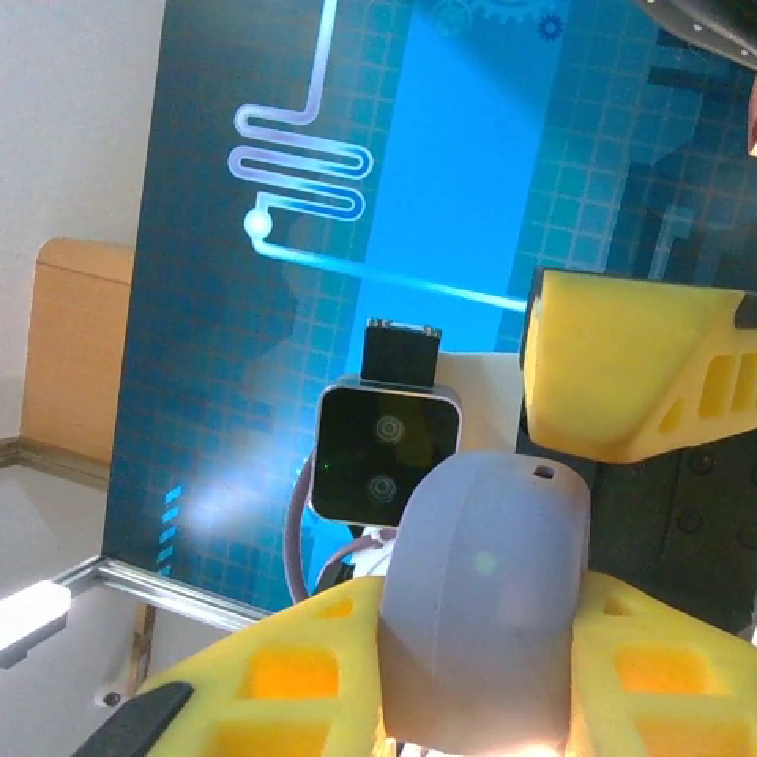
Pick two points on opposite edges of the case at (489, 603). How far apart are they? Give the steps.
Real span ≈ 2.4 cm
Endpoints: (383, 591), (574, 614)
Span in pixels = √((574 - 383)² + (614 - 591)²) = 192 px
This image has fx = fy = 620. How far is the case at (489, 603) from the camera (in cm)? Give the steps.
Distance = focal length · real span / span in pixels = 620 · 2.4 / 192 = 7.8 cm
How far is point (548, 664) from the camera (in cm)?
6.6
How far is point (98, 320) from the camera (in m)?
2.033
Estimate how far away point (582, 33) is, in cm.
72.4
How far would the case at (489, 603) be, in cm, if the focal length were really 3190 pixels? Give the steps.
Distance = focal length · real span / span in pixels = 3190 · 2.4 / 192 = 39.9 cm
